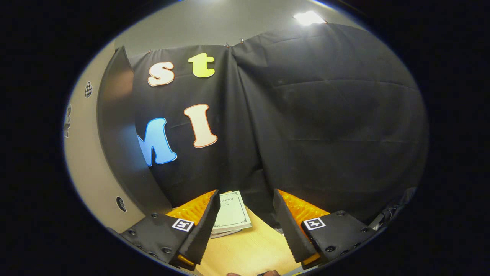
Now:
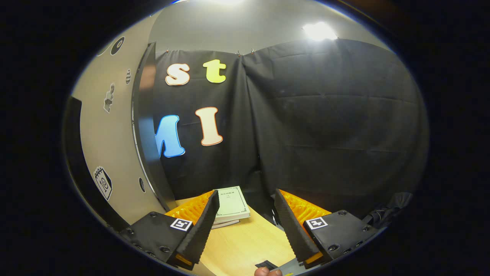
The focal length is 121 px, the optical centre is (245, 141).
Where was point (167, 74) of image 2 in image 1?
[150, 75]
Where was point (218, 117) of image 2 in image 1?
[210, 114]
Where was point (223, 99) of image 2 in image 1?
[214, 94]
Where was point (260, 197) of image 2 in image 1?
[265, 198]
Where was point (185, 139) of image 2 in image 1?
[176, 142]
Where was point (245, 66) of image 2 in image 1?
[236, 56]
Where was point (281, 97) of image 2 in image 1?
[278, 86]
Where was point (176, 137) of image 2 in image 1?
[166, 141]
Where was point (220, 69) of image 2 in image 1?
[208, 63]
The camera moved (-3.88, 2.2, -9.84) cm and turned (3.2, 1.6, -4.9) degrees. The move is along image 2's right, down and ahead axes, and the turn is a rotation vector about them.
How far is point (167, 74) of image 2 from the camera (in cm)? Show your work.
In image 1: (150, 75)
Lens distortion: too large to triangulate
Estimated depth ~ 58.3 cm
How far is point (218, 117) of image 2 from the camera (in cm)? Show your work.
In image 1: (210, 114)
Lens distortion: small
With the camera's turn undone = (210, 114) rotated by (-3.2, -1.6, 4.9) degrees = (209, 118)
Parallax in x = 209 - 218 = -9 px, too small to triangulate
Estimated depth ~ 86.1 cm
